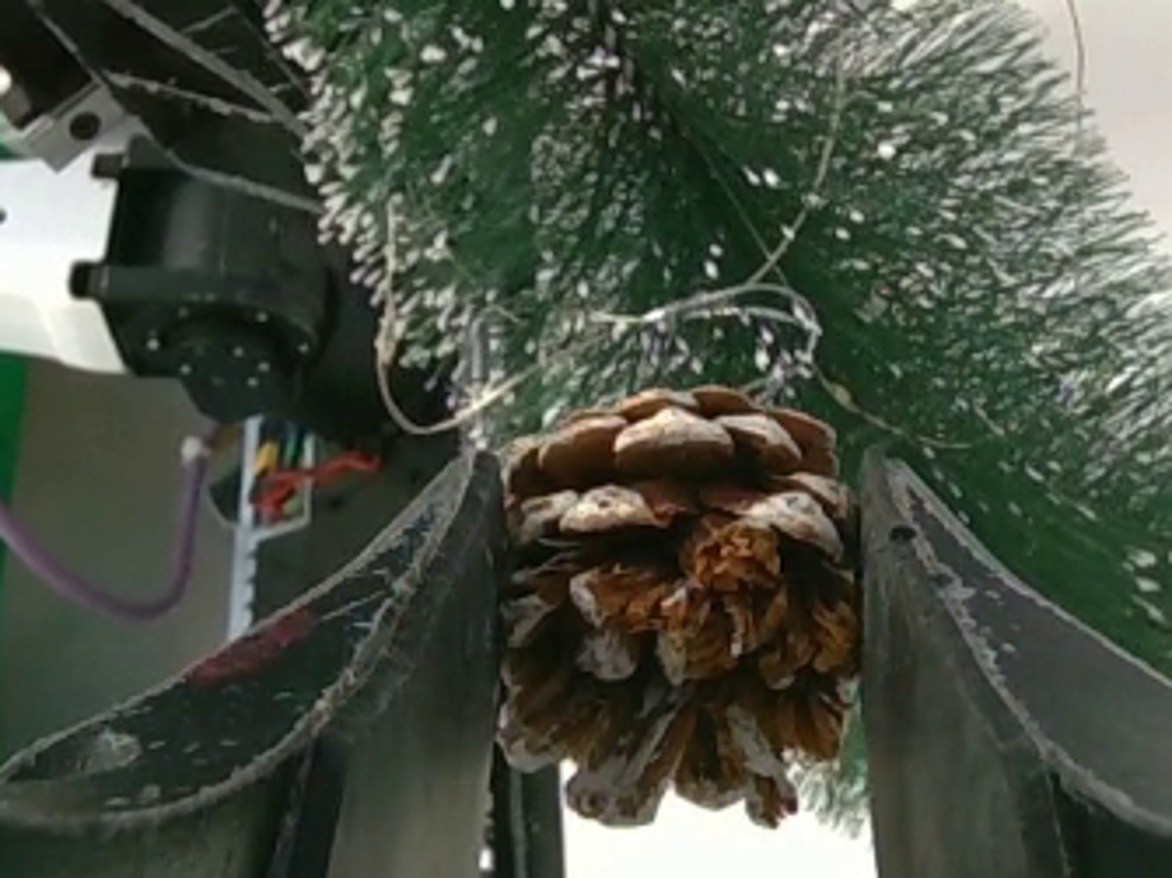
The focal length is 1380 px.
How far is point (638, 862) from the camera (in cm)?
44.9
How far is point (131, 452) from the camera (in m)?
0.64
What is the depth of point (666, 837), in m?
0.45
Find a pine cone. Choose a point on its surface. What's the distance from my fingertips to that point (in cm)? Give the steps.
Where the fingertips would meet: at (689, 492), depth ≈ 14.9 cm
Pine cone: at (680, 599), depth ≈ 12.6 cm
Ahead = object depth − fingertip depth = 12.6 − 14.9 = -2.3 cm
Right of the fingertips ≈ 0.0 cm
Down from the fingertips ≈ 0.7 cm
Straight-line distance = √(ahead² + right² + down²) = √((-2.3)² + 0.0² + 0.7²) = 2.4 cm
